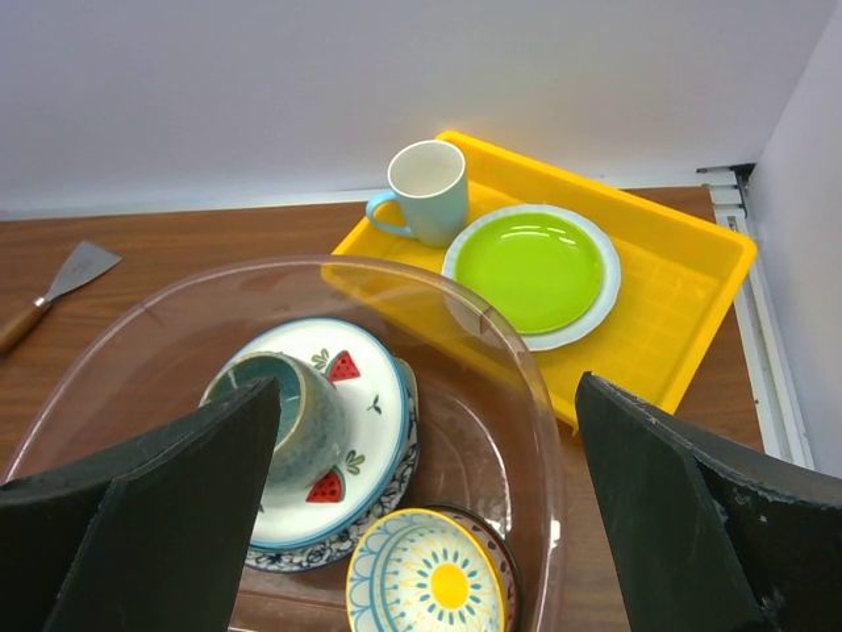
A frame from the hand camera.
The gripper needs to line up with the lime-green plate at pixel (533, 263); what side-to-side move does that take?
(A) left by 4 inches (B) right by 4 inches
B
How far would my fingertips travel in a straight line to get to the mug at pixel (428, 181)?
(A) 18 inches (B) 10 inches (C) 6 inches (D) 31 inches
A
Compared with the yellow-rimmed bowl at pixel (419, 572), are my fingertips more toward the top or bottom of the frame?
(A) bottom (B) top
B
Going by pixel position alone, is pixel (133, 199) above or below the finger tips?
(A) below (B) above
B
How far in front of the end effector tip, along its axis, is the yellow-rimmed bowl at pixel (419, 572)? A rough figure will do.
1 inch
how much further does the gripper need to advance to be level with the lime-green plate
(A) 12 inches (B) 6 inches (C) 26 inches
A
